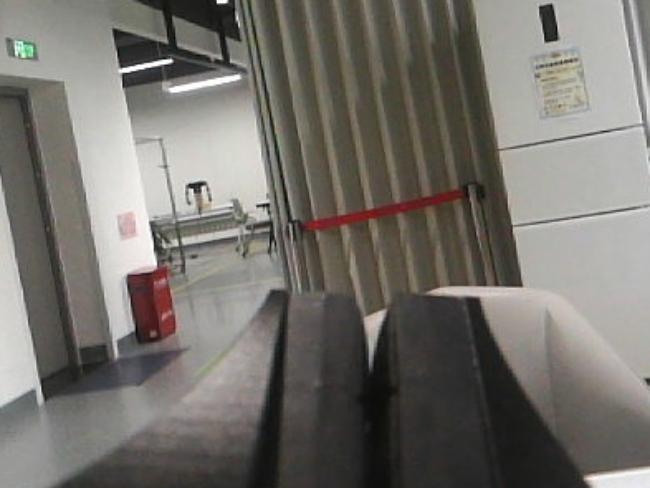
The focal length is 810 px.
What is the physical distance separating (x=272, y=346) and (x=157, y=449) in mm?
22

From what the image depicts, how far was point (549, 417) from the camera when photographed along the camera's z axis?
1.18 metres

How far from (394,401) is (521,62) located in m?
3.30

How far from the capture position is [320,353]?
101 millimetres

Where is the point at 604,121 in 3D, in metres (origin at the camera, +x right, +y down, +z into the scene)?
(1.122, -0.489, 3.173)

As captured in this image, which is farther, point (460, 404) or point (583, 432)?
point (583, 432)

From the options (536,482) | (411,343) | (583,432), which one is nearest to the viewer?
(536,482)

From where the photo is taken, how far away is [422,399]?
9.0 cm

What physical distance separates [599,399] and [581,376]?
1.57 inches

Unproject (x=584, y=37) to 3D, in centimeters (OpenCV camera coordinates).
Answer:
(103.4, -82.1, 312.6)

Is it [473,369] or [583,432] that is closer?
[473,369]

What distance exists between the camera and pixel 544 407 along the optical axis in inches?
46.43

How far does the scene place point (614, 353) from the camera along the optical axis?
115.0 cm

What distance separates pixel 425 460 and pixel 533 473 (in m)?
0.01

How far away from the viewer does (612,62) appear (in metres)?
3.12

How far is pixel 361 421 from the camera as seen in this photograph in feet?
0.29

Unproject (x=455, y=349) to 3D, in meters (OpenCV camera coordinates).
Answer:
(0.016, 0.013, 0.100)

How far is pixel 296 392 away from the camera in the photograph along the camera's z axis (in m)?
0.09

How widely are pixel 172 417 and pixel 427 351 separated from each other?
3.2 centimetres

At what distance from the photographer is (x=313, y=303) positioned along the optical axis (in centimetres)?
11.1

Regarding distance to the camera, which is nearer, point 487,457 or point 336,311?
point 487,457

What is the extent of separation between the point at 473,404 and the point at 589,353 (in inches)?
44.59

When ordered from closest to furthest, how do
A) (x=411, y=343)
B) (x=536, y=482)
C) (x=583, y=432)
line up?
(x=536, y=482) < (x=411, y=343) < (x=583, y=432)
